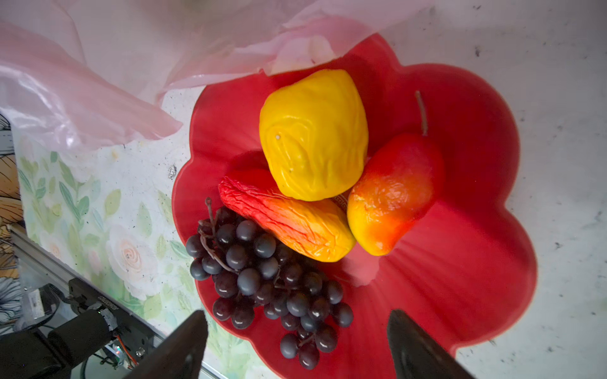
Depth estimate for the wrinkled red-orange fruit at pixel column 285, row 226, please. Answer: 162 millimetres
What depth would a depth sensor at the camera report for the surface at column 201, row 159? Answer: 182 millimetres
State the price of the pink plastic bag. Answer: Can't tell from the photo.
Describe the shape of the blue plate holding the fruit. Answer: The plate is red, not blue, and it has a scalloped, flower-like shape.
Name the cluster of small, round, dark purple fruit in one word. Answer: Grapes
What distance is there between the red plate at pixel column 460, row 262 and the surface at column 280, row 111? Answer: 145 millimetres
Distance of the red-orange stemmed fruit at pixel column 394, row 193 from the lens? Answer: 126 millimetres
